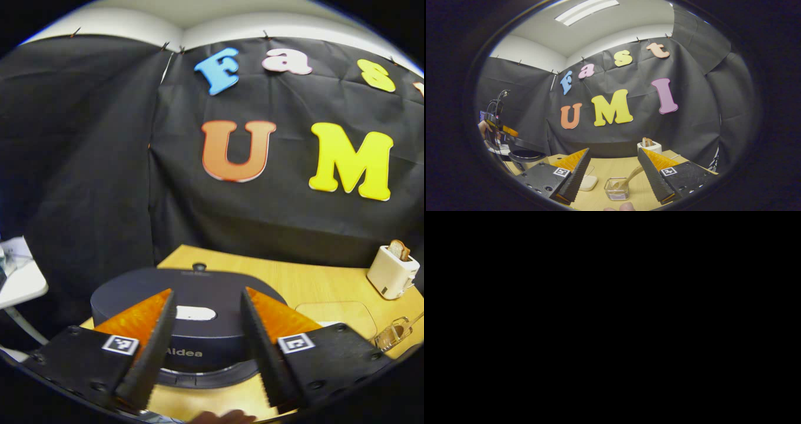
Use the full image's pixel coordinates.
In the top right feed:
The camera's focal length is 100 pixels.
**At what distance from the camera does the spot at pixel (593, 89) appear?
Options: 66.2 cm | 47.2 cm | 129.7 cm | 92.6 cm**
92.6 cm

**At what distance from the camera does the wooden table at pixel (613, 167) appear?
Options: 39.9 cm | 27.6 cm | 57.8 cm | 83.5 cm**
57.8 cm

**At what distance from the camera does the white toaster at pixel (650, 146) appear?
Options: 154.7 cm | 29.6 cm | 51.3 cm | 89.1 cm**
51.3 cm

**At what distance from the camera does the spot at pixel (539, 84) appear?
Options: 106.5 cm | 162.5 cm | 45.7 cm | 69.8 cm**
106.5 cm

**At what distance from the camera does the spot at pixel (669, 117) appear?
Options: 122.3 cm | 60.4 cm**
60.4 cm

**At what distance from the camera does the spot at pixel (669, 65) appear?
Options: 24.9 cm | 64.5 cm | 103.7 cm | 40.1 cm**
64.5 cm

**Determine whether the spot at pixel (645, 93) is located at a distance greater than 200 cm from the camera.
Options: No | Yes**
No

